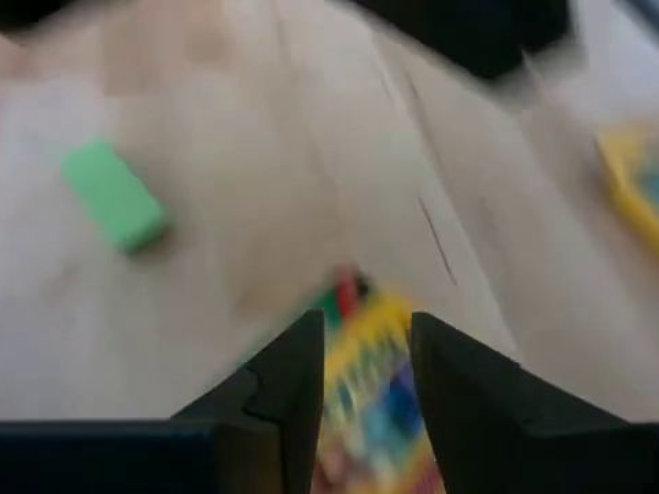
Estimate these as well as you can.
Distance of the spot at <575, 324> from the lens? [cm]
15.4

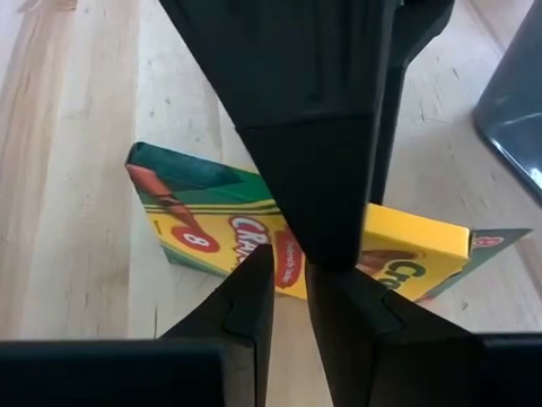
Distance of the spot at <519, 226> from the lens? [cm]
17.9

